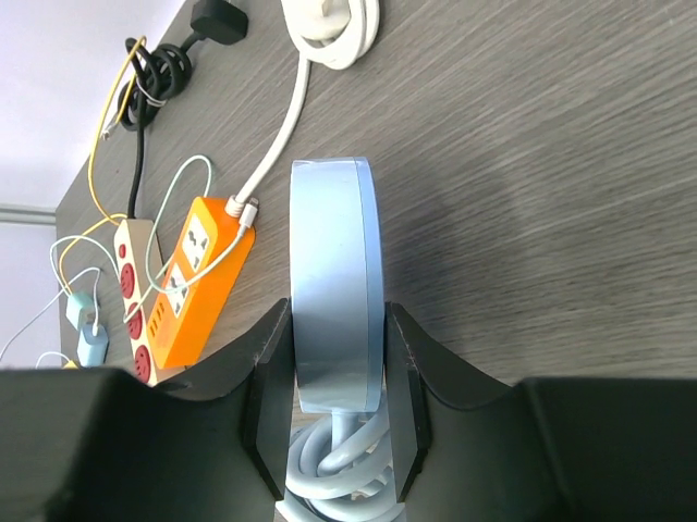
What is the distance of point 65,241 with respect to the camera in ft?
2.48

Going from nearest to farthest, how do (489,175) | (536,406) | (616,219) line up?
(536,406) → (616,219) → (489,175)

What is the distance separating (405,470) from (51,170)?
80.6 centimetres

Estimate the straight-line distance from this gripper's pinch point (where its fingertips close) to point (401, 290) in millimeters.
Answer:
77

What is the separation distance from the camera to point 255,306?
316 millimetres

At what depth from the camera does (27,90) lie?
51.2 centimetres

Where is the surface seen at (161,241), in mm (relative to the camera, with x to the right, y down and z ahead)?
(-197, -19, 443)

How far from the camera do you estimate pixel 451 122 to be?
201mm

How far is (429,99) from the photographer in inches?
8.27

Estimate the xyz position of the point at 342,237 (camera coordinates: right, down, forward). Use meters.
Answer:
(-0.002, -0.007, 0.129)

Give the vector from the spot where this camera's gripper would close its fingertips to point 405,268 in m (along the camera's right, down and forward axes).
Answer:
(0.031, -0.014, 0.070)

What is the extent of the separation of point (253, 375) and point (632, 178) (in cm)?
14.5

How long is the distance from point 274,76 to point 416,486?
29.0 centimetres

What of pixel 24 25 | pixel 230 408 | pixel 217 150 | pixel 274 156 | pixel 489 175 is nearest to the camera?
pixel 230 408

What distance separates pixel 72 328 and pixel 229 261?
56.2 cm

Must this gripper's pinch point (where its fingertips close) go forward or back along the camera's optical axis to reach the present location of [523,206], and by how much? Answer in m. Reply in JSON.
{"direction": "forward", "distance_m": 0.027}

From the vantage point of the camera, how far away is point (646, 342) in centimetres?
14.5

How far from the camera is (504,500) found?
4.7 cm

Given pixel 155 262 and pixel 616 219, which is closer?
pixel 616 219

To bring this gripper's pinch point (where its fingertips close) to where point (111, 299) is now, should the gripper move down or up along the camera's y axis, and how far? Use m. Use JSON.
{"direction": "down", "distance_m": 0.034}

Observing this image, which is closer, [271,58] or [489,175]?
[489,175]

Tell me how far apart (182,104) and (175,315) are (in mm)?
210

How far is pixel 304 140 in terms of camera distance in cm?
27.9

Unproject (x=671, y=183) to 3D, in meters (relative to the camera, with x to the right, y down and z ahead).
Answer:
(0.107, -0.026, 0.141)

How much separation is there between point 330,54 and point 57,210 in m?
0.80

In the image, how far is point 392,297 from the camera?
22.5 centimetres

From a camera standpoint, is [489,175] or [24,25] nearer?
[489,175]
